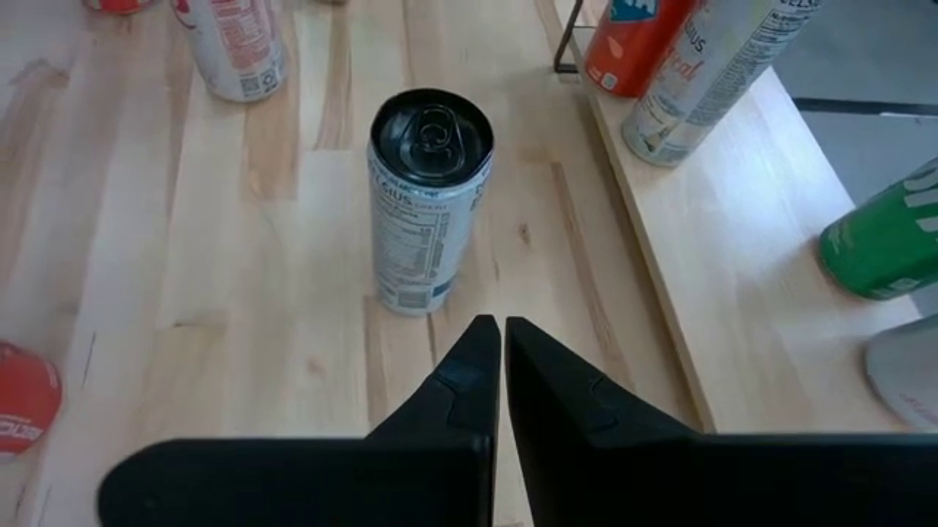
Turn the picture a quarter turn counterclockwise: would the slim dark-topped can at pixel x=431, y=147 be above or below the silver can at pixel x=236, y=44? Above
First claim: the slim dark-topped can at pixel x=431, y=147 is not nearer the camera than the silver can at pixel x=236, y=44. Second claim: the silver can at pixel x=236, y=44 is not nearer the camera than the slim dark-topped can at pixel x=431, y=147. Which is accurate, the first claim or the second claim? The second claim
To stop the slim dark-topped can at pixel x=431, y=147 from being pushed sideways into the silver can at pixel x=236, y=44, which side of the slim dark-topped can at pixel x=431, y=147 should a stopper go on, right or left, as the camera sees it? Left
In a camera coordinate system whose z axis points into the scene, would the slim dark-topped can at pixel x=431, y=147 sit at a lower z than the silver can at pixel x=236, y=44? Yes
